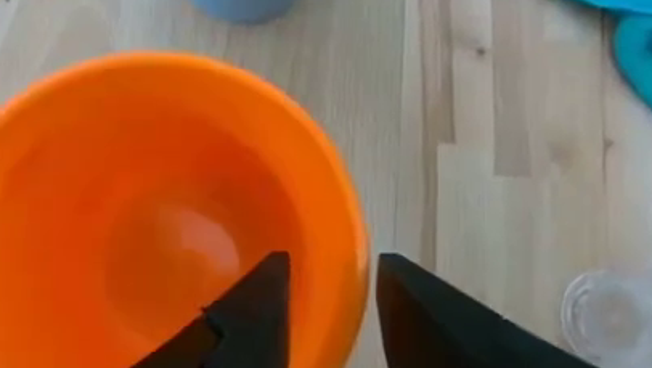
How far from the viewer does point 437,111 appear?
0.395m

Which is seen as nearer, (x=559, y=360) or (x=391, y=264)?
(x=559, y=360)

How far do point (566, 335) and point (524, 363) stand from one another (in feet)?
1.157

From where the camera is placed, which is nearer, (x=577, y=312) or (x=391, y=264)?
(x=391, y=264)

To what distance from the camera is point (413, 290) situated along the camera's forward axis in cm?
8.6

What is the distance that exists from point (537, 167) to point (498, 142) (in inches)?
1.39

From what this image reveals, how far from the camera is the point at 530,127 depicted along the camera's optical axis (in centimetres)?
40.9

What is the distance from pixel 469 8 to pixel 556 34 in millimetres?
75

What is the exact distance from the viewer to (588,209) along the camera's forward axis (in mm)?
402

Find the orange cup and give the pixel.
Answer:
[92,245]

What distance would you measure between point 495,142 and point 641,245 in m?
0.132

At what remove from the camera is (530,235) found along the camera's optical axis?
0.387 m

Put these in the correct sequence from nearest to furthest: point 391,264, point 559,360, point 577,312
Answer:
1. point 559,360
2. point 391,264
3. point 577,312

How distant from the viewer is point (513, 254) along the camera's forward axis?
0.380 meters

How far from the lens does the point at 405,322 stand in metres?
0.087

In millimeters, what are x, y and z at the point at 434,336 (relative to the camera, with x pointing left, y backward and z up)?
(-15, -75, -22)

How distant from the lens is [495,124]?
0.403 metres

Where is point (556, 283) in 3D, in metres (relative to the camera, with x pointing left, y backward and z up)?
(-0.163, -0.382, -0.071)
